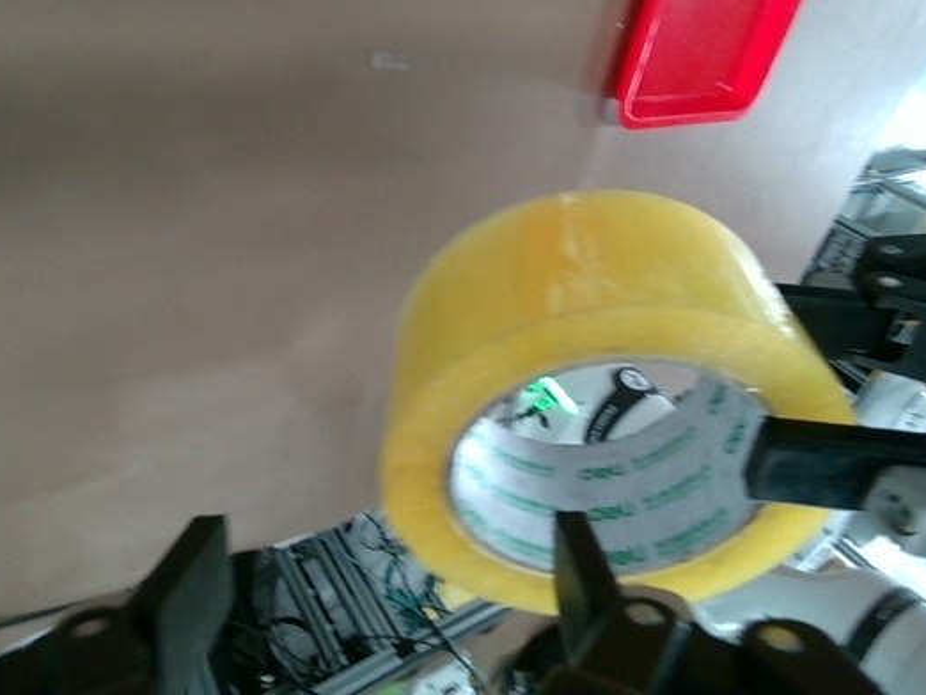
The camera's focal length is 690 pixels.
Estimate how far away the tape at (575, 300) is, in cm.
21.7
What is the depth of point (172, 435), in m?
0.680
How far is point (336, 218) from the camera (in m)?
0.649
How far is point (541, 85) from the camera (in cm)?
70.7
